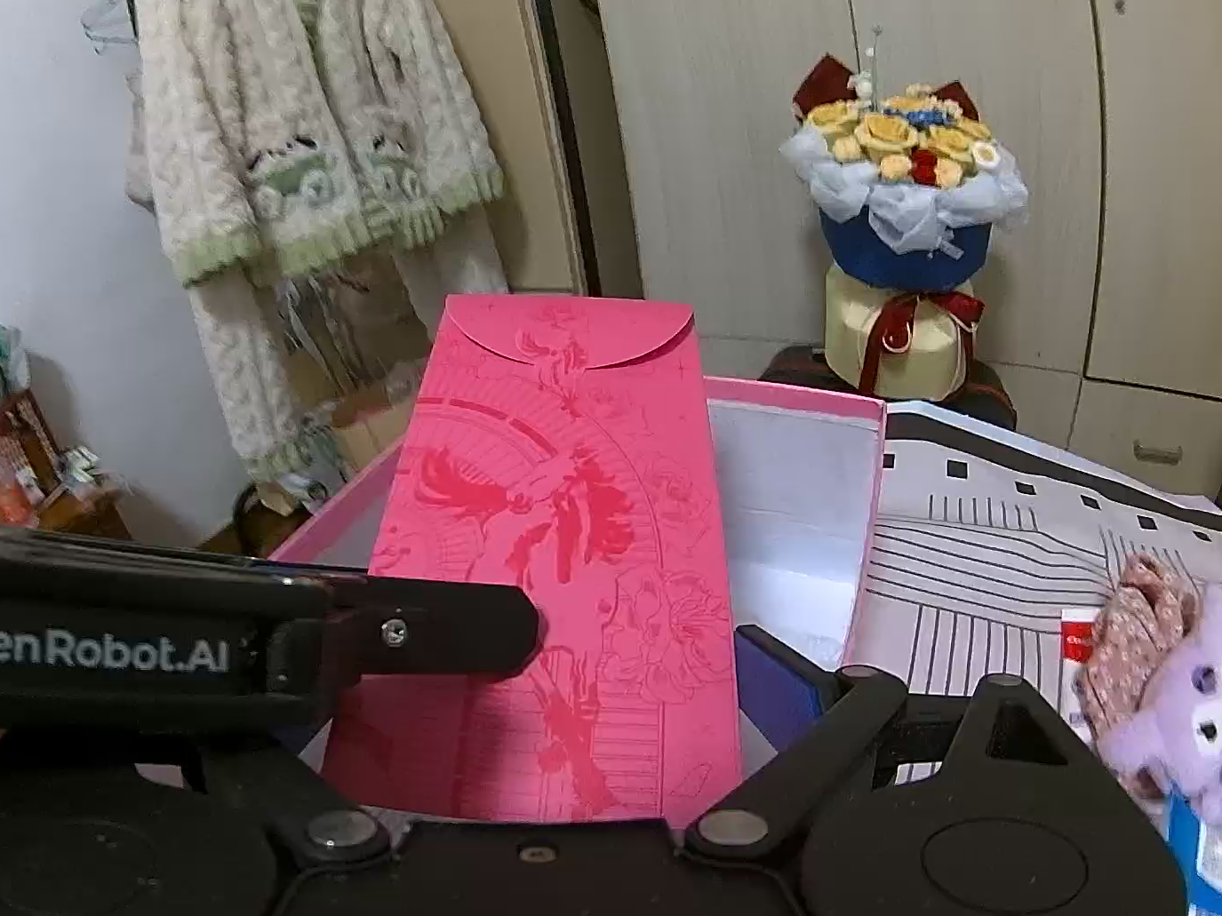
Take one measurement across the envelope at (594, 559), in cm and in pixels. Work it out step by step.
Actual size ≈ 8.3 cm
Opposite edges: (371, 555), (724, 562)
Apparent size = √((724 − 371)² + (562 − 555)²) = 353 px
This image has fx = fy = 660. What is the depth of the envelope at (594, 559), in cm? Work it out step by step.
Distance = focal length × actual size / apparent size = 660 × 8.3 / 353 = 15.5 cm
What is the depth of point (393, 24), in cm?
84.1
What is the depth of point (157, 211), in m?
0.734
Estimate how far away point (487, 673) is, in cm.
13.5
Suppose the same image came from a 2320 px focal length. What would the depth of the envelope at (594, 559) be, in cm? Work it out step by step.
Distance = focal length × actual size / apparent size = 2320 × 8.3 / 353 = 54.5 cm
